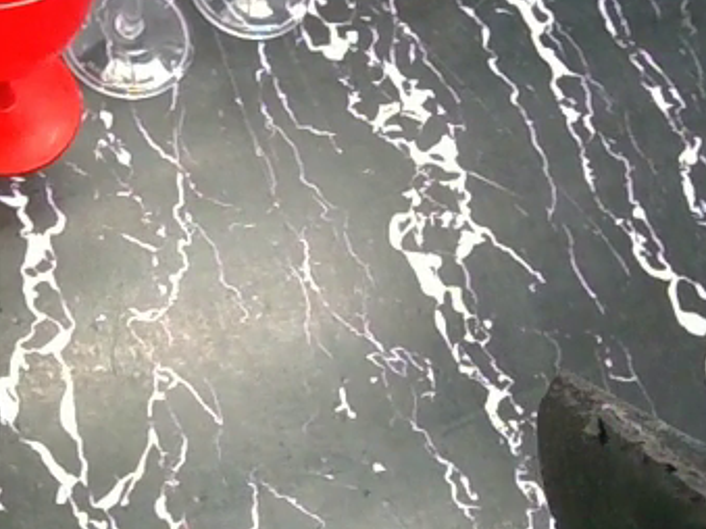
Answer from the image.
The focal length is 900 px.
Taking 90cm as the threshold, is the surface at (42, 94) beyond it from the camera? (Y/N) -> N.
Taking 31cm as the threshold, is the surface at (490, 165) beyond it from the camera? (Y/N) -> Y.
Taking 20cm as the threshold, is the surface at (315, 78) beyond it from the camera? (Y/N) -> Y.
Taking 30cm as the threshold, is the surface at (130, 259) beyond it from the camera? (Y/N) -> Y.
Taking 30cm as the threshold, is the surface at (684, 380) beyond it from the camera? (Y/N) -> Y.
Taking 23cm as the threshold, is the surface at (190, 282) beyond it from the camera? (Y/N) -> Y.
